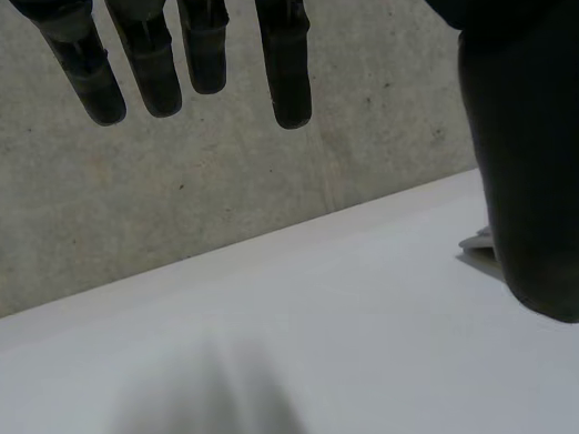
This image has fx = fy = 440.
**Tell me how far into the scene the spot at pixel (x=29, y=240) sits, measured from the camera.
[1] 1824 mm [2] 1011 mm [3] 561 mm [4] 3291 mm**
[3]

**Tell me how far into the scene the spot at pixel (x=129, y=187) sits, measured from the camera.
[1] 589 mm [2] 346 mm**
[1]

**Tell me how far into the scene the spot at pixel (x=18, y=90) sits, measured from the camera.
[1] 1469 mm [2] 538 mm [3] 2428 mm [4] 889 mm**
[2]

**Tell me how far into the scene the spot at pixel (x=308, y=135) sits, measured from the camera.
[1] 656 mm [2] 1403 mm**
[1]

**Tell me how far into the scene the spot at pixel (x=324, y=157) sits, measured from the camera.
[1] 1419 mm [2] 667 mm [3] 6429 mm [4] 3020 mm**
[2]

**Tell me how far into the scene the spot at pixel (x=233, y=155) sits, measured from the camera.
[1] 626 mm [2] 309 mm [3] 1269 mm [4] 152 mm**
[1]

